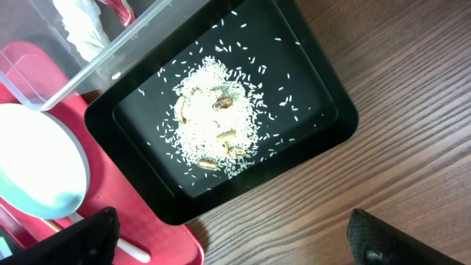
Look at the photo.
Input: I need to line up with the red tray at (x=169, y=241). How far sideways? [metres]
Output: 0.100 left
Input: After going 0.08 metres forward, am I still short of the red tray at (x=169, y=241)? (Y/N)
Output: Y
